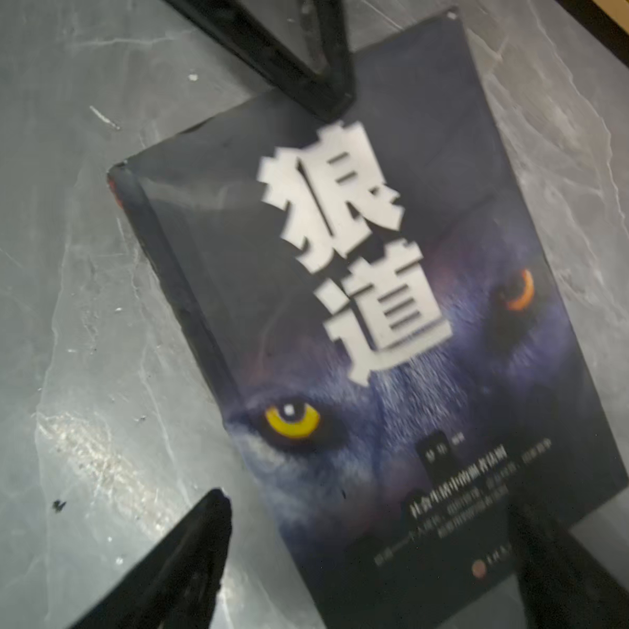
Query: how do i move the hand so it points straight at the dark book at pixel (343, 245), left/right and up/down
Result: left: 0.2 in / up: 1.7 in
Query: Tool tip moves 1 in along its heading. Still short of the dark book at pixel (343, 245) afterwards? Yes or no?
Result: yes
